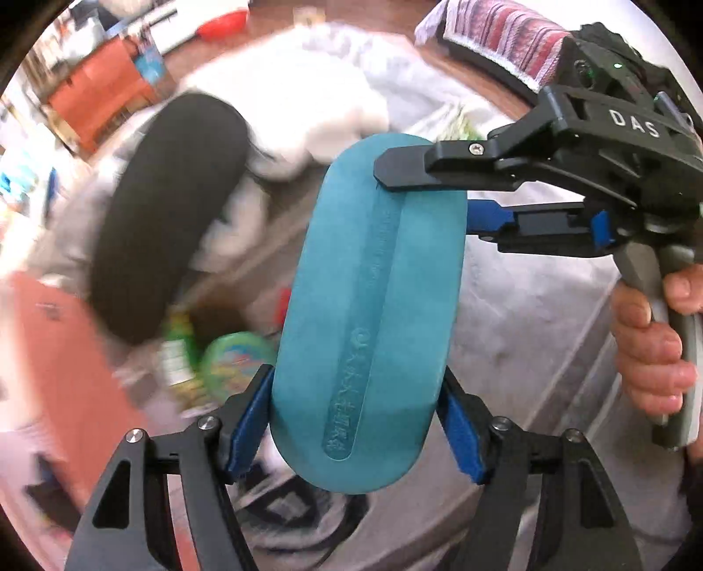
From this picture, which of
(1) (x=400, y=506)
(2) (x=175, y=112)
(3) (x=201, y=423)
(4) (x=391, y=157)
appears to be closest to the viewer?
(3) (x=201, y=423)

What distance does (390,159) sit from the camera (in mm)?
97

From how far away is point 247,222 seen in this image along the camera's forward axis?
0.639 ft

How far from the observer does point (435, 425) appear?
209 millimetres

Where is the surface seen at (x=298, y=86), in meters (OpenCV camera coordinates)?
(-0.042, -0.173, 0.172)

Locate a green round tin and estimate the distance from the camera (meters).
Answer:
[237, 360], 0.187 meters

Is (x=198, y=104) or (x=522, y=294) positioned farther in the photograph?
(x=522, y=294)

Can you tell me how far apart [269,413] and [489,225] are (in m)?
0.135

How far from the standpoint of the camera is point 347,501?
7.59 inches

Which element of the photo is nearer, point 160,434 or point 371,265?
point 371,265

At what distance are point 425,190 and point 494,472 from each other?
9.4 cm

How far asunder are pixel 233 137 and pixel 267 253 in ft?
0.359

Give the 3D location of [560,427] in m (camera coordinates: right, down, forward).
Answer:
(0.232, 0.143, 0.206)

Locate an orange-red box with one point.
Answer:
(66, 374)

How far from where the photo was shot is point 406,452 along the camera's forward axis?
0.094 metres

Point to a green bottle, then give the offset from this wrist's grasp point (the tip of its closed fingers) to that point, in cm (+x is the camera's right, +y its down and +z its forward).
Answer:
(178, 352), offset (-13.6, 0.9, 5.2)

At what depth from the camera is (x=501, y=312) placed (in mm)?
229

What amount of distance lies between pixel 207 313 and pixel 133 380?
0.391ft

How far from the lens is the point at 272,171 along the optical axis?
0.601ft

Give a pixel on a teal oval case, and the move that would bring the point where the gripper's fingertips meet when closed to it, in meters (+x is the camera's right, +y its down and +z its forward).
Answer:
(369, 308), offset (0.007, -0.031, -0.032)

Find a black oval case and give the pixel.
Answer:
[167, 211]

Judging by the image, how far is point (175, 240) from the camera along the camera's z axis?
162mm
